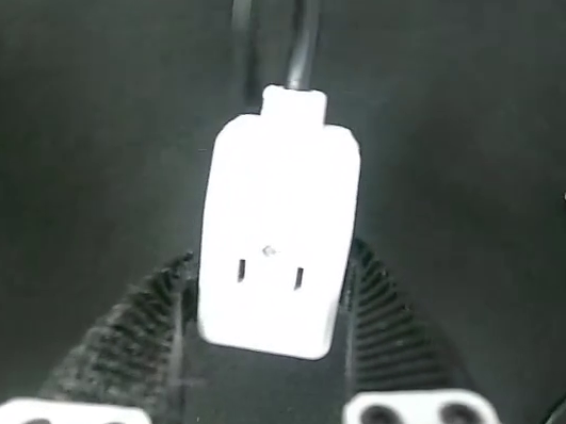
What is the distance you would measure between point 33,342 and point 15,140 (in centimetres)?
8.7

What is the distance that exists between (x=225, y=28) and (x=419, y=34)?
81 millimetres

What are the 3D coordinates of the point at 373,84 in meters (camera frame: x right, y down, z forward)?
(0.038, -0.054, 0.204)

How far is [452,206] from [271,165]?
0.392ft

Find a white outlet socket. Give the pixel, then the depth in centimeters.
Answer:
[277, 244], 12.1 centimeters

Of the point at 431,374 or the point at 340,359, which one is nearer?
the point at 431,374

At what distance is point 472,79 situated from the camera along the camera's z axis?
206mm

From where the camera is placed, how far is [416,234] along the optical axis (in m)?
0.212

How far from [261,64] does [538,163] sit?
0.126m

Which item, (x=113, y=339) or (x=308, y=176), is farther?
(x=308, y=176)

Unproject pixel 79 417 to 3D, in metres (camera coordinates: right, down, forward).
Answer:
(-0.031, 0.031, 0.075)

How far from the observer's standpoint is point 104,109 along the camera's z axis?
0.656 ft

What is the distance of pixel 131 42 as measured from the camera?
0.198 metres

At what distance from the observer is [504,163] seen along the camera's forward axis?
210 millimetres

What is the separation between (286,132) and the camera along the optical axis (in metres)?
0.120

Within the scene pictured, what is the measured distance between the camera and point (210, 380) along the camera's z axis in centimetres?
21.6

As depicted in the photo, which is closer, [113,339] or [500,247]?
[113,339]

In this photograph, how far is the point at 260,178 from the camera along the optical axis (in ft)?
0.394
